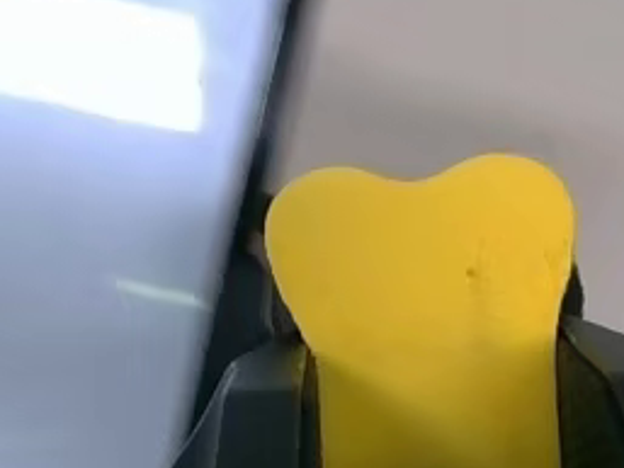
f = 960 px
Question: Checking: how far is the yellow oblong eraser at [438, 420] from my camera right now? (in millimeters)
Answer: 91 mm.

Question: Tell me how far into the scene the spot at pixel [460, 263] sits, measured from the camera. (in millimeters)
Answer: 96 mm.

Question: Let me know the depth of the spot at pixel [350, 464]. (in millimeters)
Answer: 91 mm.

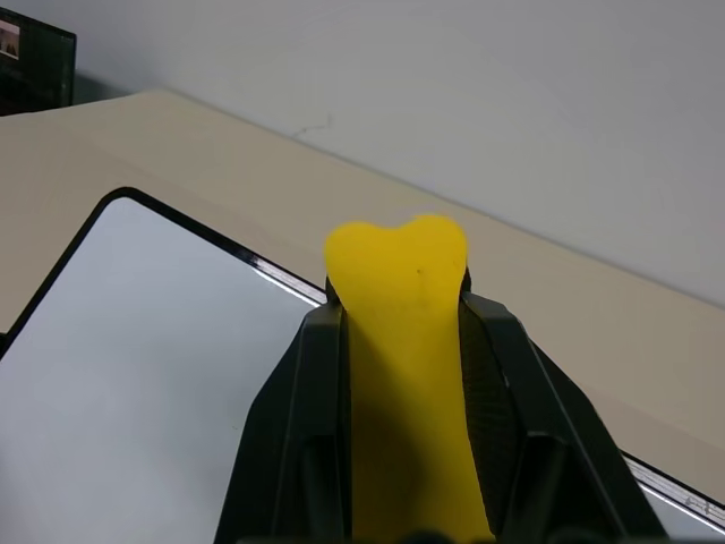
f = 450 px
Question: Checking: how far is the spot at pixel [343, 291] from my camera right now? (in millimeters)
Answer: 95 mm.

Question: Tell me how far into the scene the eraser at [400, 339] sits, measured from the camera. (in millimeters)
Answer: 91 mm.

Question: Let me know the depth of the spot at pixel [438, 268]. (in millimeters)
Answer: 98 mm.

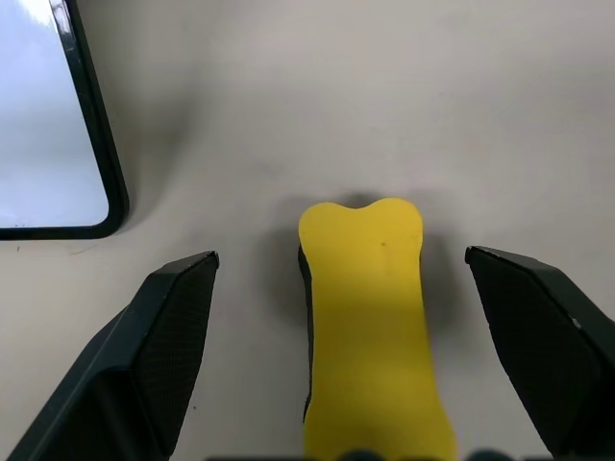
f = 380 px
Question: Checking: how far is the eraser at [370, 327] from my camera right now? (in millimeters)
Answer: 93 mm.

Question: Tell me how far into the scene the spot at pixel [256, 110] sits, measured from the camera. (in millimeters)
Answer: 116 mm.

Question: Let me know the depth of the spot at pixel [383, 217]. (in millimeters)
Answer: 97 mm.

